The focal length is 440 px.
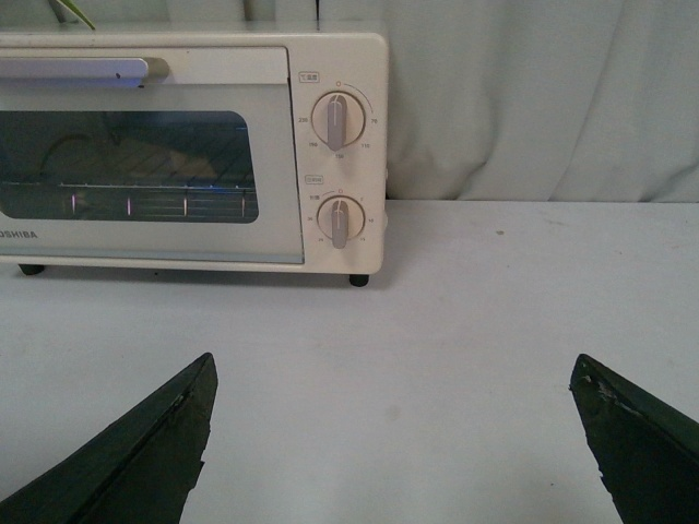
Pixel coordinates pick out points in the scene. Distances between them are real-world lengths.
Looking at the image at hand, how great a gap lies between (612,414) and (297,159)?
0.262 m

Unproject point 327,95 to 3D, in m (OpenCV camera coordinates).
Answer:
(-0.015, -0.112, 0.281)

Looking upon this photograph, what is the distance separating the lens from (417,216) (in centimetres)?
51.1

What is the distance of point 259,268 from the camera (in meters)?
0.359

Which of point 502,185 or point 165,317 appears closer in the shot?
point 165,317

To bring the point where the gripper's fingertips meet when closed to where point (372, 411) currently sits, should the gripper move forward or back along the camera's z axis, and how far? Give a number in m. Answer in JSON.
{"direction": "forward", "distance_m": 0.175}

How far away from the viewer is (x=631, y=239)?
460 millimetres

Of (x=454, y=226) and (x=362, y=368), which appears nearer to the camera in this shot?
(x=362, y=368)

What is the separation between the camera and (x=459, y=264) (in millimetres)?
423

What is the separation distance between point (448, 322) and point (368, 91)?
0.185 metres

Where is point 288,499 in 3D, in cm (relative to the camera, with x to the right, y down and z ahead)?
(-3.2, 12.2, 22.7)

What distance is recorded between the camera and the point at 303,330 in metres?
0.342

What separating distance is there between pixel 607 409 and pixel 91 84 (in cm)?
32.4

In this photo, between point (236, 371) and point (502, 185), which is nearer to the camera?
point (236, 371)

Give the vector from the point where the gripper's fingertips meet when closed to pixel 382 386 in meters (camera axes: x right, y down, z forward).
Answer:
(0.014, 0.058, 0.191)

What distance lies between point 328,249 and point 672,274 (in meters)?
0.326

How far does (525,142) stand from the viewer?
1.608 feet

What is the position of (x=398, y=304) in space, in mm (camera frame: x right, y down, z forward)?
(41, 31, 369)

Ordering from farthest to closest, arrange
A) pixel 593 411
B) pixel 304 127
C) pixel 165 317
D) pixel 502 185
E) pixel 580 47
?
pixel 502 185
pixel 580 47
pixel 165 317
pixel 304 127
pixel 593 411

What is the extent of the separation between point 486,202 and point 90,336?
1.466ft

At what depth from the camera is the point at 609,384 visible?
8.6cm

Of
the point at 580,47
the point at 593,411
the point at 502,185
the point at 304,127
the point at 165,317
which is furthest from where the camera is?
the point at 502,185

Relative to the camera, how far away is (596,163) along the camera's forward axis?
0.502 meters

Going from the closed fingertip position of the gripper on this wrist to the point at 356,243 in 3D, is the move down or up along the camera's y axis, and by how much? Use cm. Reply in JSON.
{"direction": "up", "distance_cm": 4.1}

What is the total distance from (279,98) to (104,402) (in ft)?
0.756

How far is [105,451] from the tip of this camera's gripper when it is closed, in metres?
0.057

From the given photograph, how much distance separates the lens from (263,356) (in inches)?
12.50
